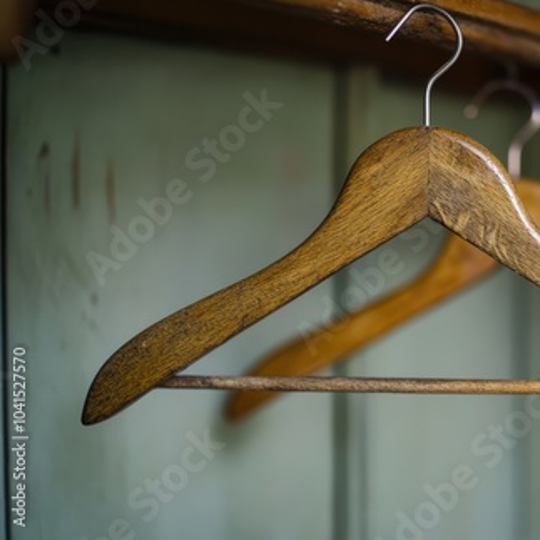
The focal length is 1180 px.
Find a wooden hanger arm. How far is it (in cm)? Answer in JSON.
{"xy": [276, 281], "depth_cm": 72.2}
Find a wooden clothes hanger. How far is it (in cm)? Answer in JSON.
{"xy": [463, 211], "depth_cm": 72.9}
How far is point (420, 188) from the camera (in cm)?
72.8
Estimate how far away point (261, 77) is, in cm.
108.5
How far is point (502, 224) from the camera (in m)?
0.728
